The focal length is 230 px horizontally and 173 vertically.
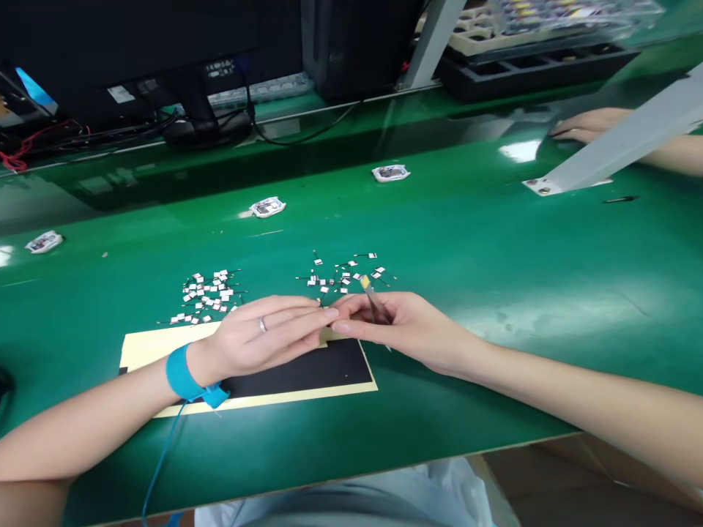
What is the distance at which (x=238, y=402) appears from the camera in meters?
0.20

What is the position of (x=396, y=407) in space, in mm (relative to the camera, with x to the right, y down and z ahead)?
(37, 172, 223)

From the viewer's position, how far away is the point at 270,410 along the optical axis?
197 millimetres

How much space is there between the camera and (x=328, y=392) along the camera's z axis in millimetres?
216

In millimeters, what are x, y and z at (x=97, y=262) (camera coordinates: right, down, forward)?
(-374, -4, 244)

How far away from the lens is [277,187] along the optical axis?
365 millimetres

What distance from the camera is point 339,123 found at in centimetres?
45.3

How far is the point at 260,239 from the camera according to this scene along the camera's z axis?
30.5cm

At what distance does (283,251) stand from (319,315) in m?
0.18

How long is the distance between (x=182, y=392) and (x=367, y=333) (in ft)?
0.54

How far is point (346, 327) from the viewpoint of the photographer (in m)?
0.18

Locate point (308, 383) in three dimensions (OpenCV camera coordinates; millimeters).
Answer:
(-41, 156, 217)

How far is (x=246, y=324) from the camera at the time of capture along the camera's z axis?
0.14m

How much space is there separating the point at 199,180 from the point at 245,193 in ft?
1.11

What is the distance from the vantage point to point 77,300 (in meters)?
0.21

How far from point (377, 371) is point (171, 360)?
0.638 ft
